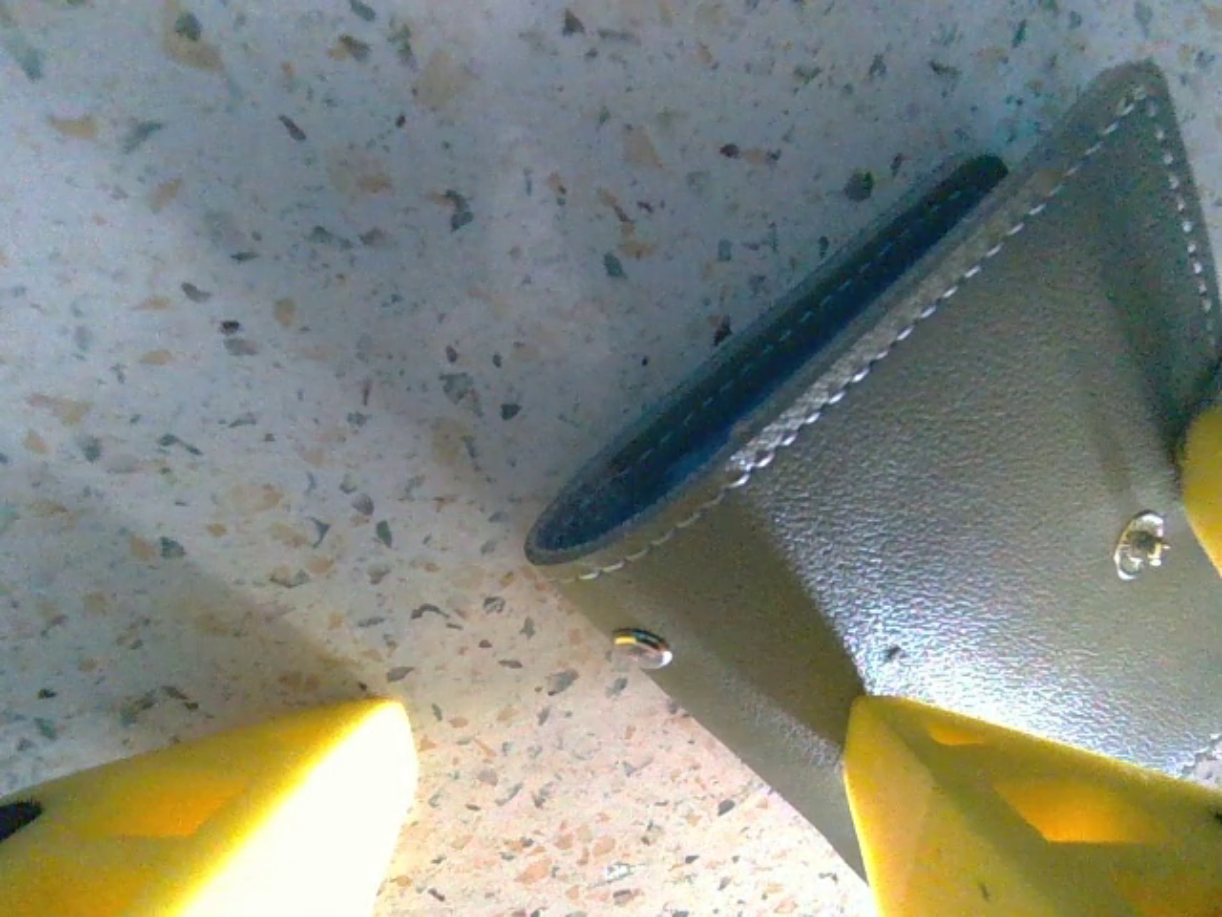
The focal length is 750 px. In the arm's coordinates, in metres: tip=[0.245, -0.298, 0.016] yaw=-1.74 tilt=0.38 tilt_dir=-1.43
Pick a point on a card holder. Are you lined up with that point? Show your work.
Card holder: pixel (936, 478)
Spot straight below the gripper: (601, 695)
Error right in the image: about 0.032 m
Error up in the image: about 0.034 m
Image right, in the arm's axes = (cos(yaw), sin(yaw)) = (cos(-1.74), sin(-1.74)) = (-0.168, -0.986)
Image up, in the arm's axes = (-sin(yaw), cos(yaw)) = (0.986, -0.168)
Move = error right * image right + error up * image up = 0.032 * (-0.168, -0.986) + 0.034 * (0.986, -0.168) = (0.028, -0.037) m
Target = tip + move = (0.245, -0.298) + (0.028, -0.037) = (0.273, -0.335) m
Distance to move = sqrt(0.028^2 + (-0.037)^2) = 0.046 m
Lined up (within 0.02 m)? 0.046 >= 0.02, so no
